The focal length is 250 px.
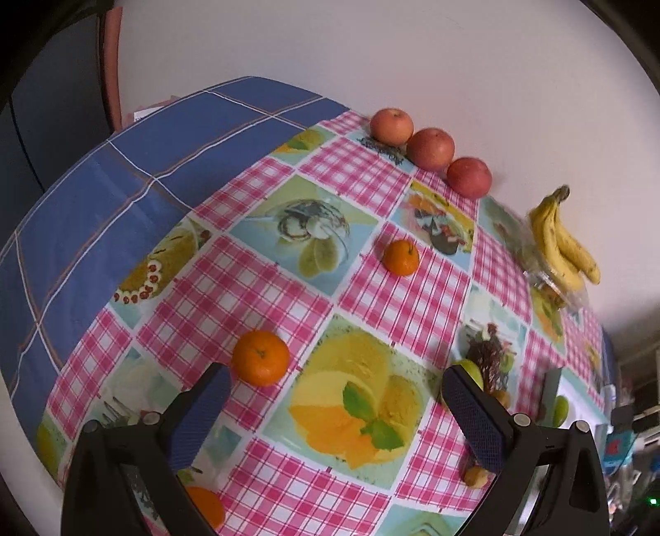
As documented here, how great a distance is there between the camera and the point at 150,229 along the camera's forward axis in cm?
19.5

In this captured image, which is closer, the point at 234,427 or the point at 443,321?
the point at 234,427

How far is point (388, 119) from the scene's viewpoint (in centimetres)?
32.4

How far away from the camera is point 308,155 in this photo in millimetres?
292

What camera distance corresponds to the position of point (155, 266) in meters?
0.182

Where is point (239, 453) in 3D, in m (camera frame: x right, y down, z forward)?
(-0.067, 0.115, 0.143)

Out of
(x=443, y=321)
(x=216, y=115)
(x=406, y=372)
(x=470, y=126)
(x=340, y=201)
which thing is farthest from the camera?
(x=470, y=126)

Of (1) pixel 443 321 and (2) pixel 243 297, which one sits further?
(1) pixel 443 321

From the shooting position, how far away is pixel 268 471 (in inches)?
5.60

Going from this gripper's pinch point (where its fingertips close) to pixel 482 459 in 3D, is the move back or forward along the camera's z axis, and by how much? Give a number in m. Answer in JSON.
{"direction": "back", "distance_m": 0.068}

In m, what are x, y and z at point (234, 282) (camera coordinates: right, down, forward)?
(-0.082, -0.007, 0.198)

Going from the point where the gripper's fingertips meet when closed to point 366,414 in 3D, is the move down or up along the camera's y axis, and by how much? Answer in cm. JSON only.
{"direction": "down", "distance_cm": 6.2}

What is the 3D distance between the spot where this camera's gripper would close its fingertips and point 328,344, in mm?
68

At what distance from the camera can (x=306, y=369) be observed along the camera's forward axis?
185mm

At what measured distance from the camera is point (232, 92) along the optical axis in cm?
34.9

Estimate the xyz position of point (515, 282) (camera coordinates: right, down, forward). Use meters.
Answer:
(0.259, -0.012, 0.297)

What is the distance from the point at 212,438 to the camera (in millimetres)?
142

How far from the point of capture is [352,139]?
337mm

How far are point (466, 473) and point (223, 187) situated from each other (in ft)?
1.241

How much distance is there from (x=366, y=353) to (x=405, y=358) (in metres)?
0.037

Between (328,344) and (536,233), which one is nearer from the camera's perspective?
(328,344)

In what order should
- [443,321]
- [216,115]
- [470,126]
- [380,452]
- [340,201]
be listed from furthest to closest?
[470,126] → [216,115] → [340,201] → [443,321] → [380,452]

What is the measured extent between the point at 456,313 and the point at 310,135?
30.4cm

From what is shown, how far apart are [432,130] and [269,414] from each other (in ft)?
1.390

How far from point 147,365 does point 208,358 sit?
5.3cm

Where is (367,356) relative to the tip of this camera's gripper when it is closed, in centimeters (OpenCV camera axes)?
(2.8, 2.0, 7.1)

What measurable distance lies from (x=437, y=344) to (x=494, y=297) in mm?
118
